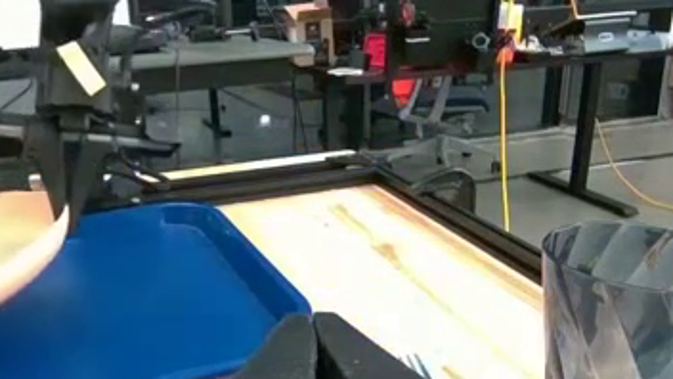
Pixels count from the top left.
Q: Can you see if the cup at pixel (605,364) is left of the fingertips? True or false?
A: false
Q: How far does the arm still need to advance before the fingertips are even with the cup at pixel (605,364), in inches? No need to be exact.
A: 7in
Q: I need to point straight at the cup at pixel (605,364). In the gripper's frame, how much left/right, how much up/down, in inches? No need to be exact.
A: 6in right, then 4in down
